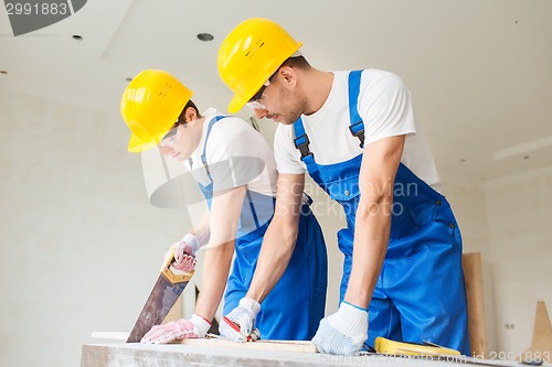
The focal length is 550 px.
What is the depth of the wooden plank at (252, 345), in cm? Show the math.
Edge pixels: (173, 343), (315, 348)
Actual span ≈ 36.9 cm
Span in the image = √((315 - 173)² + (348 - 343)²) = 142 px
Distance = focal length · actual span / span in the image = 550 · 36.9 / 142 = 142.9 cm
